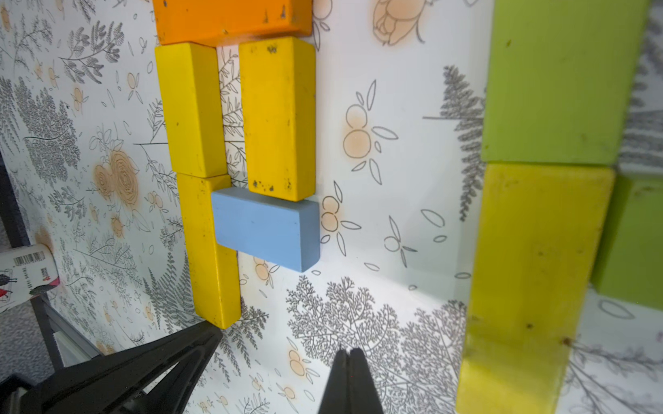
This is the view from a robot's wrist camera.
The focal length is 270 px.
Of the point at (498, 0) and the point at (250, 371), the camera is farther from the point at (250, 371).
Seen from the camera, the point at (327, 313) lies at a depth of 6 inches.
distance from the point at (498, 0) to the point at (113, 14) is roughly 9 inches
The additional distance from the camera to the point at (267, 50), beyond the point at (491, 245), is 1 inch.
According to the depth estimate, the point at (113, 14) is 7 inches from the camera.
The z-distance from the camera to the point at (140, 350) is 6 inches.
